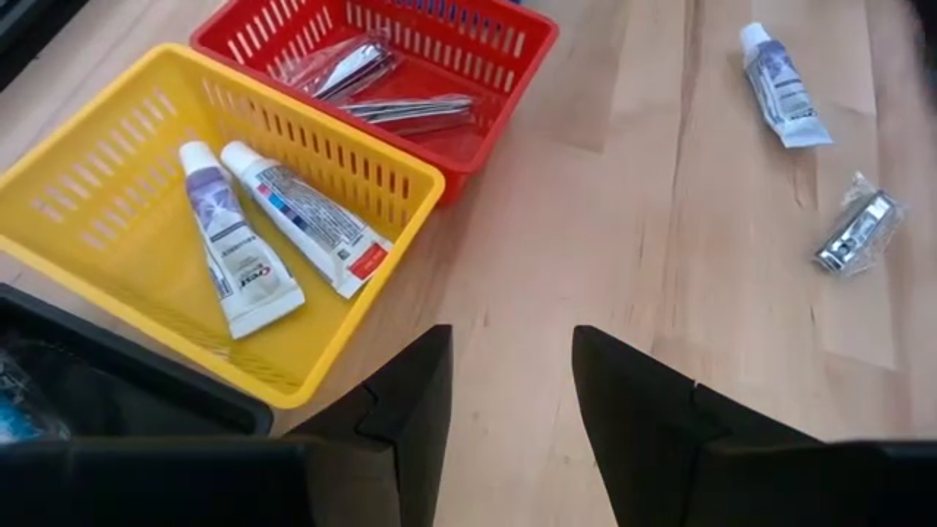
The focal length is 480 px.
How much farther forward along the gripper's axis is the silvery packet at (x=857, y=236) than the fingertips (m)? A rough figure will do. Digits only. 0.17
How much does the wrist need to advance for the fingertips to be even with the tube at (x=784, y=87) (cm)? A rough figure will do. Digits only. 23
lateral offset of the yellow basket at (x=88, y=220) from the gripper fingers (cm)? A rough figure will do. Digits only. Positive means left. 19
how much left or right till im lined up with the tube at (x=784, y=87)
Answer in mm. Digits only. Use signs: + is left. -192
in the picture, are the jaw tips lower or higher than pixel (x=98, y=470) higher
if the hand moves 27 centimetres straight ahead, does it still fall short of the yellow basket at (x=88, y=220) nope
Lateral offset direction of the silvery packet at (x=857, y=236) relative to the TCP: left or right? right
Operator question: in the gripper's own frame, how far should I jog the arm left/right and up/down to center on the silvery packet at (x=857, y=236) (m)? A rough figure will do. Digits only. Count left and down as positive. -0.22, 0.02
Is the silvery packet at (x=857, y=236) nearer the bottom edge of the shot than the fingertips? nope
